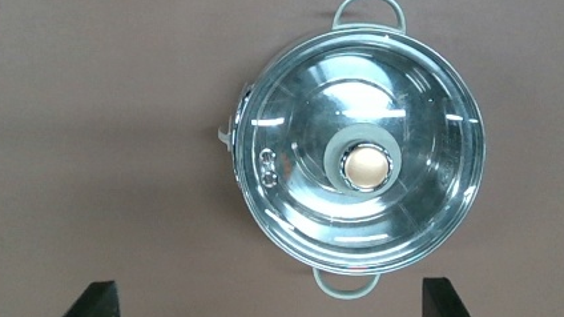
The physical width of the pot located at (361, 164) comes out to twenty-four centimetres.
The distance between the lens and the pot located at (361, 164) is forty-five centimetres.
